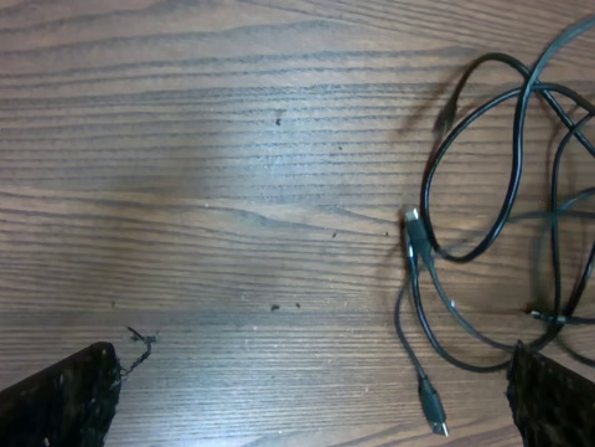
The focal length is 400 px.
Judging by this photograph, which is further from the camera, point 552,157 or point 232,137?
point 552,157

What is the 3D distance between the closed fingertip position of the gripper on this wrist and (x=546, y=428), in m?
0.05

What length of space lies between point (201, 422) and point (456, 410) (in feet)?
0.65

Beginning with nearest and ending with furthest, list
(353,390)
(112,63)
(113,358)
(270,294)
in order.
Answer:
1. (113,358)
2. (112,63)
3. (270,294)
4. (353,390)

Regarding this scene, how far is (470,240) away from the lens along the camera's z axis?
11.70 inches

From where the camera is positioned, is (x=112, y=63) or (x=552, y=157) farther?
(x=552, y=157)

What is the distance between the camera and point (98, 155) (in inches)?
9.51

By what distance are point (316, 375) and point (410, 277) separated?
9.8 cm

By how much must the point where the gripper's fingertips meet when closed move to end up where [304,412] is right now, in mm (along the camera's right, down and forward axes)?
(1, 102, 193)

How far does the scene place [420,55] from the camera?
27.2 centimetres

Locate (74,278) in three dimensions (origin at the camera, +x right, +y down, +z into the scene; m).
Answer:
(-0.133, 0.033, 0.247)

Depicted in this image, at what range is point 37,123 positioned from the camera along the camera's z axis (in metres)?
0.23

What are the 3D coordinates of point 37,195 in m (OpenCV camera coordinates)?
(-0.148, -0.016, 0.238)

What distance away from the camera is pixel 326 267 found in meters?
0.28

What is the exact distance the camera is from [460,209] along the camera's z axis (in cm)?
29.2

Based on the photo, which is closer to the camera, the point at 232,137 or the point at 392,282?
the point at 232,137

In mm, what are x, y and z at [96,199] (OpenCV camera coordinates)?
(-119, -14, 244)

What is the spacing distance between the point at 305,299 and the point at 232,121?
12.7cm

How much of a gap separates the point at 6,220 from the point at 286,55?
19.1 cm

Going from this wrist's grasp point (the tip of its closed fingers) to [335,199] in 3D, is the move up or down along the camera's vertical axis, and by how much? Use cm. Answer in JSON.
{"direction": "up", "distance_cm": 5.0}

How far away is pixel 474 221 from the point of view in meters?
0.30

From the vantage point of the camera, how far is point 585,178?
1.021ft

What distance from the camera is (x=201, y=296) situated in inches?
10.36

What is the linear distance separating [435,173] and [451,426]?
0.20m

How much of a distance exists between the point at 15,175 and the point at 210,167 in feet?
0.35

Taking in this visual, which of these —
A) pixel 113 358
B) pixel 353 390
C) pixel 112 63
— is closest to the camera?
pixel 113 358

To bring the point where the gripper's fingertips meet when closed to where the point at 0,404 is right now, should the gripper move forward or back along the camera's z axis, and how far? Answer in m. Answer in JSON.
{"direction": "back", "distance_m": 0.028}
